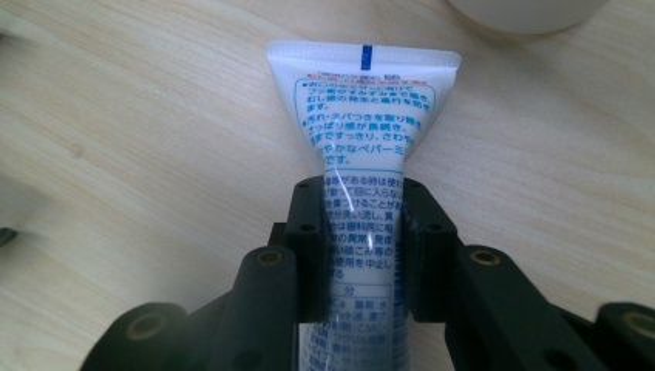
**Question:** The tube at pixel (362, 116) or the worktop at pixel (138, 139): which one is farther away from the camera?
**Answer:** It's the worktop.

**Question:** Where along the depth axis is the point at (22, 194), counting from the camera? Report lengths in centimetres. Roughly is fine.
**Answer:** Roughly 14 cm from the viewpoint.

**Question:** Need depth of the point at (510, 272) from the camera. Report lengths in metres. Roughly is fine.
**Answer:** Looks like 0.07 m.

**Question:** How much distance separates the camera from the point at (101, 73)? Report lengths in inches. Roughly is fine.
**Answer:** Roughly 5 in from the viewpoint.

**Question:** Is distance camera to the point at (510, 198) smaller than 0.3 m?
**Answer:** Yes.

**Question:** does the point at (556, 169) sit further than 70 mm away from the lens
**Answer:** Yes.

